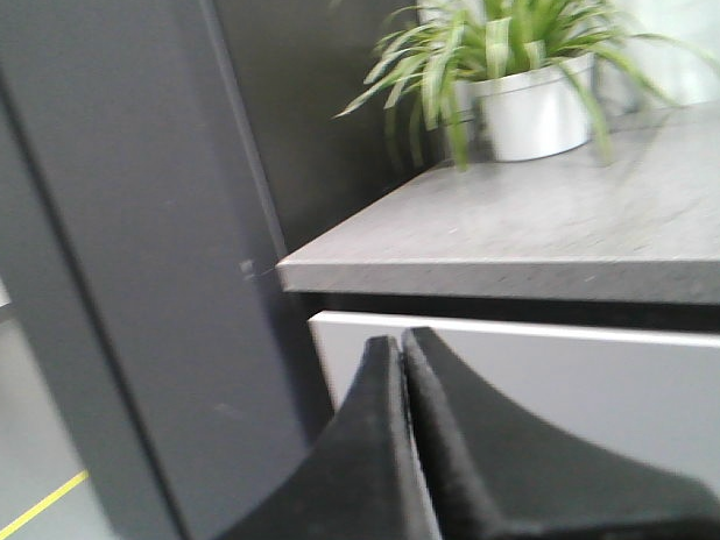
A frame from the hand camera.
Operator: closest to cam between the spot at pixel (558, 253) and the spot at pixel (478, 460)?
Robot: the spot at pixel (478, 460)
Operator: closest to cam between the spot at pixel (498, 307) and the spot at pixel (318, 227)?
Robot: the spot at pixel (498, 307)
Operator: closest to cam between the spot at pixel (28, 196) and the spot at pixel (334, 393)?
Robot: the spot at pixel (334, 393)
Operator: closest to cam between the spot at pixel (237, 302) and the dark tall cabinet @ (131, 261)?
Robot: the spot at pixel (237, 302)
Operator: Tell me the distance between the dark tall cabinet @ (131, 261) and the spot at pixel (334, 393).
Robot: 406 mm
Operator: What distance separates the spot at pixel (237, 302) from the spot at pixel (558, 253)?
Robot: 425 mm
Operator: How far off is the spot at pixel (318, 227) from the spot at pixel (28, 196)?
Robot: 550 mm
